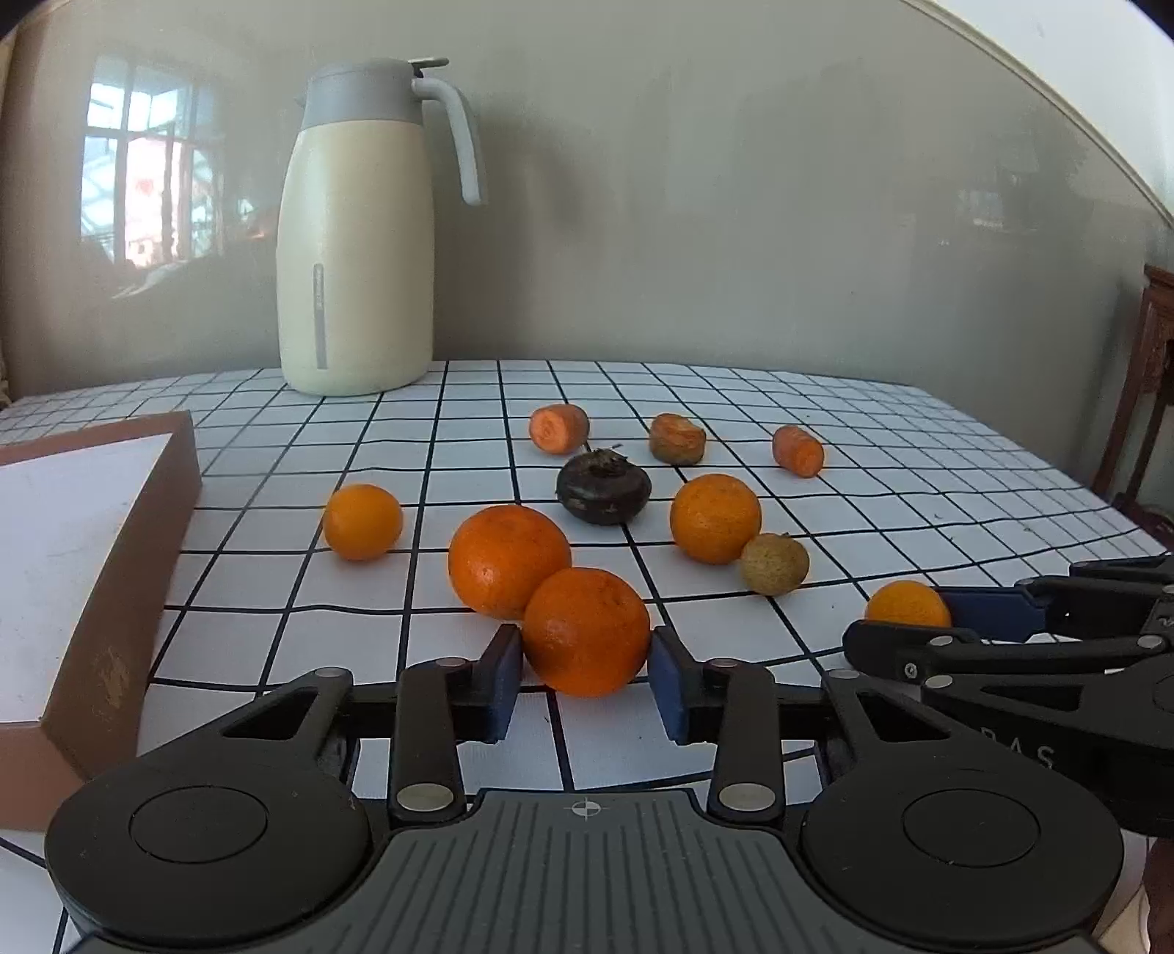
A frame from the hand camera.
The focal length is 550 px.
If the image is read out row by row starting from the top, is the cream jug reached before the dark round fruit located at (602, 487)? yes
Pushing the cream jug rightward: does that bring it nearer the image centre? yes
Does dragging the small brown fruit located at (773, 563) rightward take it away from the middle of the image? yes
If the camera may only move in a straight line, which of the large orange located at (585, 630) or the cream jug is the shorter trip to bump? the large orange
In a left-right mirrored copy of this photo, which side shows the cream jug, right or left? right
